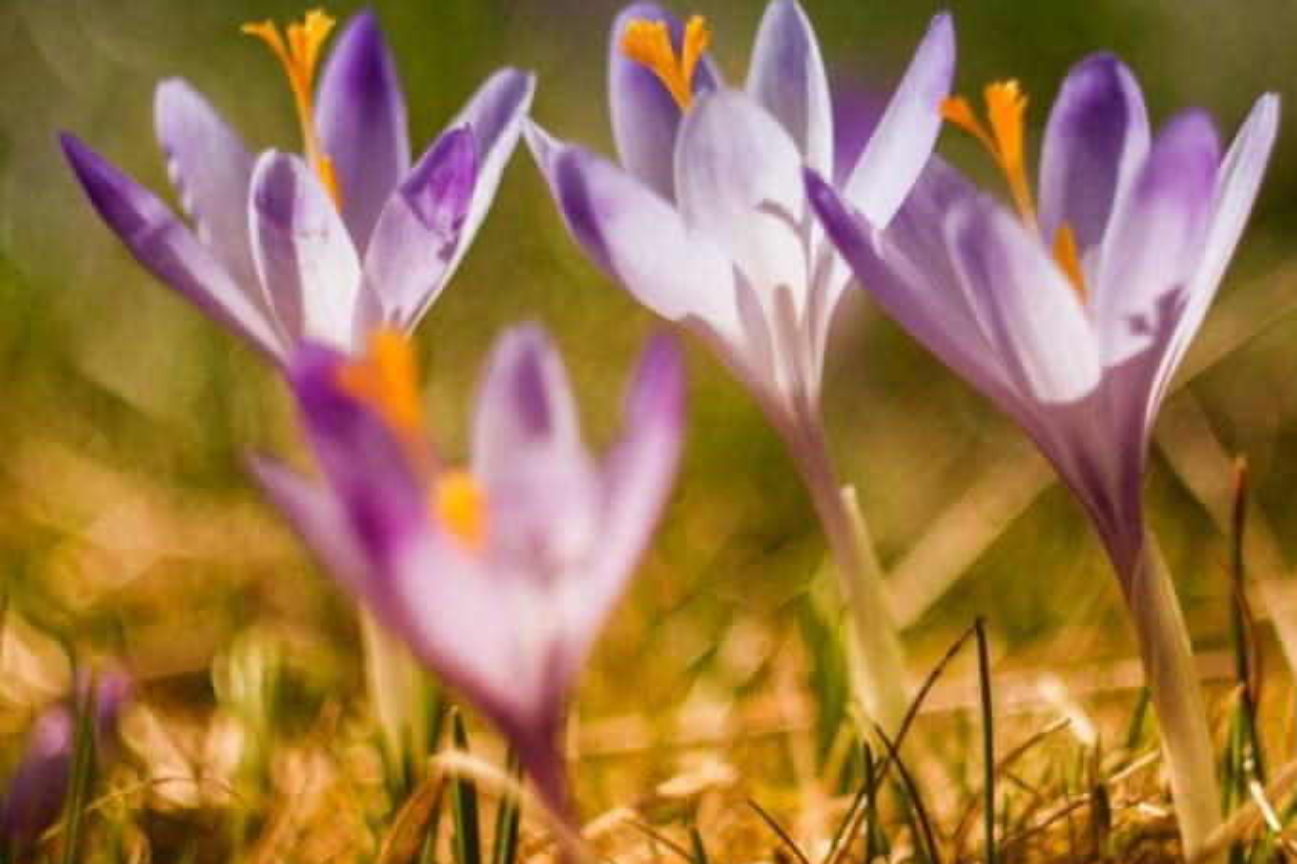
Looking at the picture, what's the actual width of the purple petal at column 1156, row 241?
1.0 cm
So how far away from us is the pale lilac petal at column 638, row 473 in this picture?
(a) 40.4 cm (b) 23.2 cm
(b)
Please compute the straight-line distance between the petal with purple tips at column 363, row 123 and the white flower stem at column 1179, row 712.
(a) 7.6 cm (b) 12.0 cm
(b)
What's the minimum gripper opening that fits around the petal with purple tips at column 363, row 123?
1.1 cm
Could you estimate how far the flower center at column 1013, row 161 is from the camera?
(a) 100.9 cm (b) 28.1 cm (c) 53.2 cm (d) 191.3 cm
(b)
